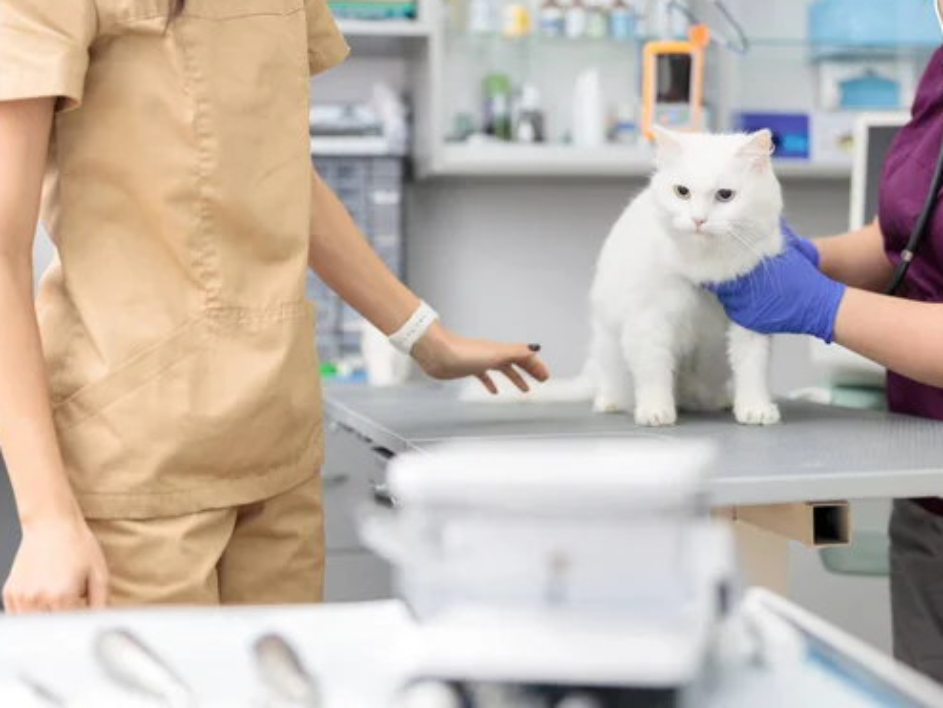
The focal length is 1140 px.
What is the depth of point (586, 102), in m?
2.533
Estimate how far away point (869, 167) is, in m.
2.297
